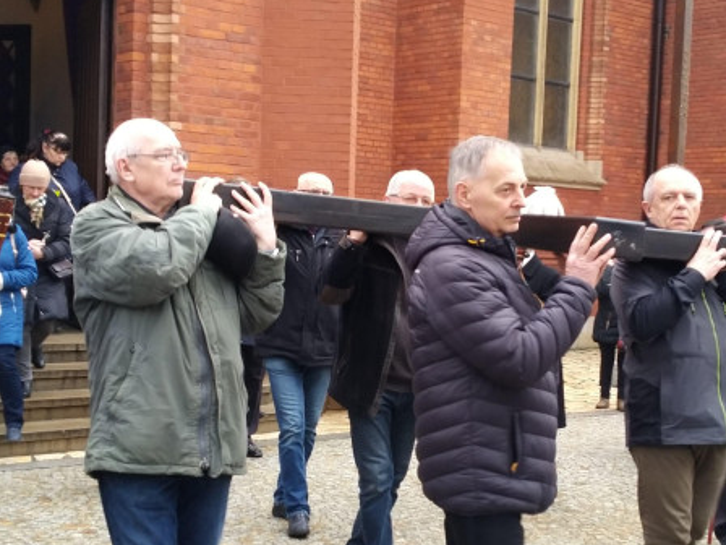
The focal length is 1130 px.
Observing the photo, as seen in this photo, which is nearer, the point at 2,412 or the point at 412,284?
the point at 412,284

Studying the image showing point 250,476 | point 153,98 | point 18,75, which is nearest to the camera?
point 250,476

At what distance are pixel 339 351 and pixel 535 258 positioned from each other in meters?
1.03

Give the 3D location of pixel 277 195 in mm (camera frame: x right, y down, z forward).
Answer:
(-314, -284, 4210)

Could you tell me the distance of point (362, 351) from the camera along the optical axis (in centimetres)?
518

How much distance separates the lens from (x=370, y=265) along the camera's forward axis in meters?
5.15

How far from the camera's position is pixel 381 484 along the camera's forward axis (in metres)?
5.31

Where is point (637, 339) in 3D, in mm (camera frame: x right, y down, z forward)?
(1171, 287, 4769)

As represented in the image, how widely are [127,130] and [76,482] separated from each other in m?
4.22

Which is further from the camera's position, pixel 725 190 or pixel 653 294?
pixel 725 190

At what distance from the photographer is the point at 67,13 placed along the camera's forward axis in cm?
1229

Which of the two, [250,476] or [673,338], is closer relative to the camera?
[673,338]

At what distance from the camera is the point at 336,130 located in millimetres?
10820

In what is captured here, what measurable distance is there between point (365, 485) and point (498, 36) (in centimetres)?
901

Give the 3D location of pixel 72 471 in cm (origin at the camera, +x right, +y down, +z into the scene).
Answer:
(-201, 138, 786)

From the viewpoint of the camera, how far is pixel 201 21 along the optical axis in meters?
10.3

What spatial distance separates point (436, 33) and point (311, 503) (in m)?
7.48

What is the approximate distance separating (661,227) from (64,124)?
9.79 metres

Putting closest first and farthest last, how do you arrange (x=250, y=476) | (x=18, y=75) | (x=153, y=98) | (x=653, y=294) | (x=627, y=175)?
(x=653, y=294) < (x=250, y=476) < (x=153, y=98) < (x=18, y=75) < (x=627, y=175)

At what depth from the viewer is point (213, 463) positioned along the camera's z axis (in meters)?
3.74

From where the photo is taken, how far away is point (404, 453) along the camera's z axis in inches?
218

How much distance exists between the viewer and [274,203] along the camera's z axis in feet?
13.8

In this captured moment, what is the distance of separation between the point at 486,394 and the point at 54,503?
14.1 feet
